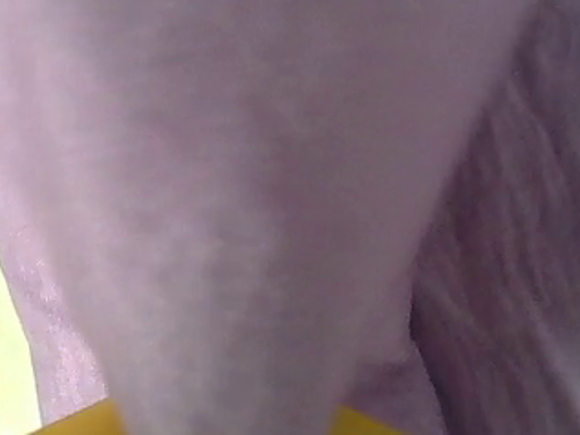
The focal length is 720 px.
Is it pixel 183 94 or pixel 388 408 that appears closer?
pixel 183 94

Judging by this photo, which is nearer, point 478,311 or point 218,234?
point 218,234

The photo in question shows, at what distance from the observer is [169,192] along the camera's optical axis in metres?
0.08

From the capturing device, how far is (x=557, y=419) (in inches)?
4.75

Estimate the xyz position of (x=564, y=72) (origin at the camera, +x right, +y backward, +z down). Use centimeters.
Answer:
(4.0, -10.9, -2.2)

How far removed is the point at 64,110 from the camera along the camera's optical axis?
0.260 ft

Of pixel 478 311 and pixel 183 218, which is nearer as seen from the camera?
pixel 183 218

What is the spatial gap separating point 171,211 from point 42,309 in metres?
0.11

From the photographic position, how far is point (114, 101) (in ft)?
0.26

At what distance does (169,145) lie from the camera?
0.08 m

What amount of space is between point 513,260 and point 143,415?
0.216 ft

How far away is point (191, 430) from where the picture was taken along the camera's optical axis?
0.08 m

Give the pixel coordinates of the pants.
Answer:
(231, 63)

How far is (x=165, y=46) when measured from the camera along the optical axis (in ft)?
0.27

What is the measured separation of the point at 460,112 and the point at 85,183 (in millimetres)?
57

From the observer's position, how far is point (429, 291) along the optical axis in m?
0.13

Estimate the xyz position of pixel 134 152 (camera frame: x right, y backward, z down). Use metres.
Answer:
(-0.017, -0.078, -0.007)

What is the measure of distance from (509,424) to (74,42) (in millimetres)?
92
